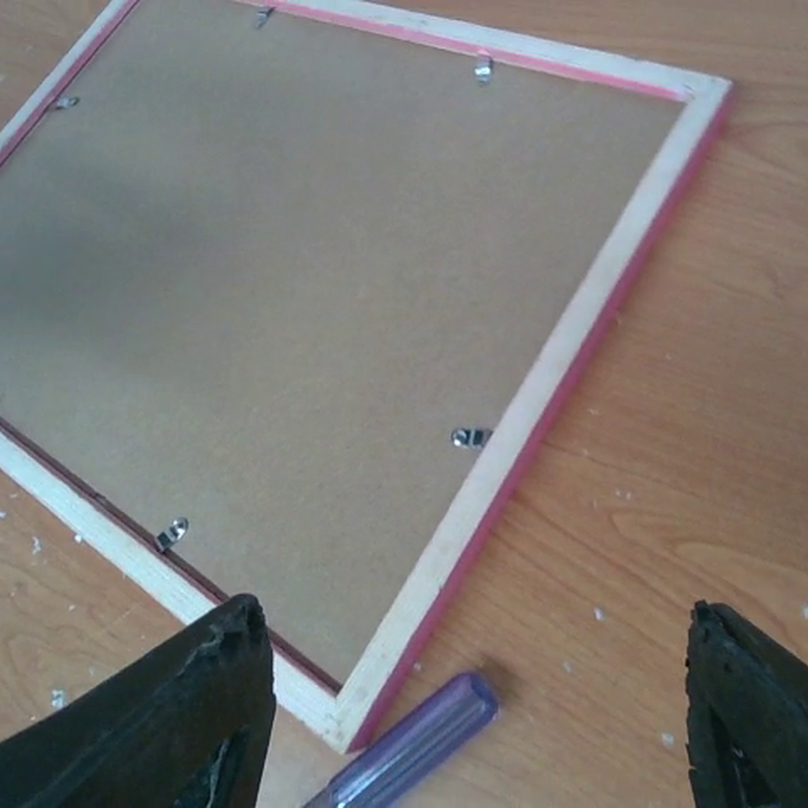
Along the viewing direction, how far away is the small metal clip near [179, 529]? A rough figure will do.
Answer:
31 cm.
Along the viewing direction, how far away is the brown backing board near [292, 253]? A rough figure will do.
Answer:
35 cm.
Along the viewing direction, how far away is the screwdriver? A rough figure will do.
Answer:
24 cm.
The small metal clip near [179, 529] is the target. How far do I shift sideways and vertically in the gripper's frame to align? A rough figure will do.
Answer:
Left by 14 cm, then down by 12 cm.
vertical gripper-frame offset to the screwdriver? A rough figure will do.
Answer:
Down by 15 cm.
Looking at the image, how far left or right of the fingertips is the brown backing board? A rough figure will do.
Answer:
Left by 10 cm.
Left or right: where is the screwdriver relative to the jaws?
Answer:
Left.
